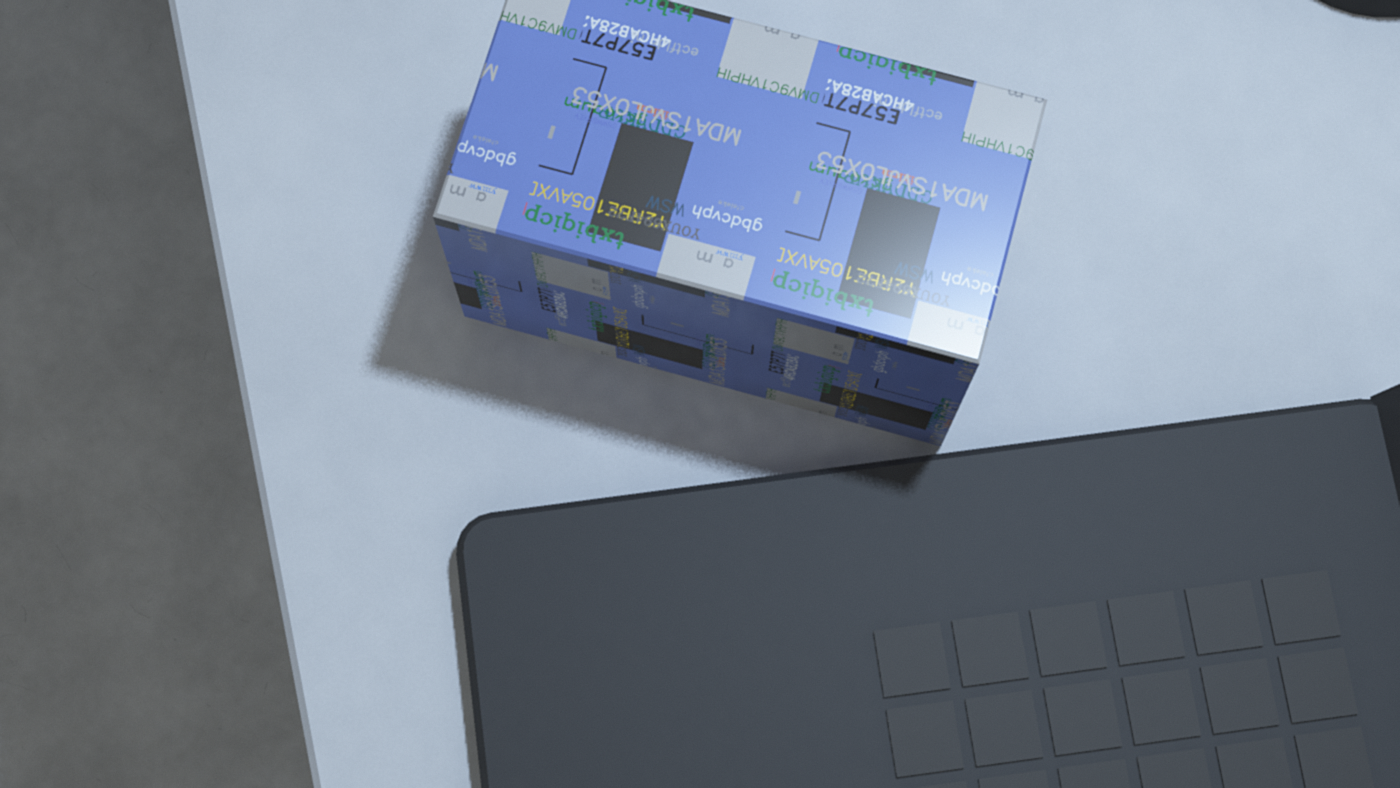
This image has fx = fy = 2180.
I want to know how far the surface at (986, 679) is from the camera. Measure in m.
0.519 m
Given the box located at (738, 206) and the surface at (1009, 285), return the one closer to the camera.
The box located at (738, 206)
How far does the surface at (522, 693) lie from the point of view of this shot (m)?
0.518 m
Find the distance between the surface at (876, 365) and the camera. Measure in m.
0.498 m
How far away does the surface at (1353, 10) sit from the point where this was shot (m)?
0.579 m
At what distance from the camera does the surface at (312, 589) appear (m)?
0.537 m
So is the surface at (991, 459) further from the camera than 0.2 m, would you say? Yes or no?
Yes
